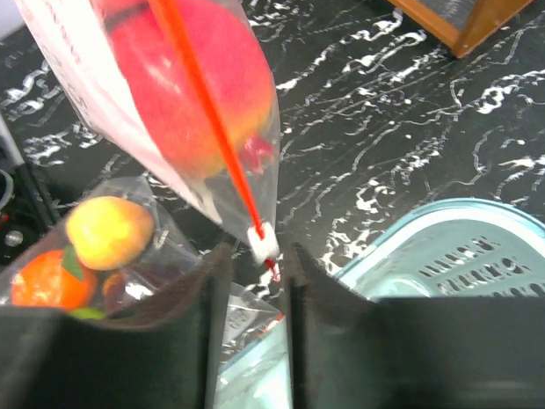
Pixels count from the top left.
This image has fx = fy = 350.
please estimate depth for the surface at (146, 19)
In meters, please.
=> 0.108 m
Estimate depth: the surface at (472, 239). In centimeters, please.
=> 23.2 cm
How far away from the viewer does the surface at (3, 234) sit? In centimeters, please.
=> 44.7 cm
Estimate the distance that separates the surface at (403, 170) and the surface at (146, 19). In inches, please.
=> 13.9 in
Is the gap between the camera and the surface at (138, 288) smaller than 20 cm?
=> no
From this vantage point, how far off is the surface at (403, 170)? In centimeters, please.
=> 40.4 cm
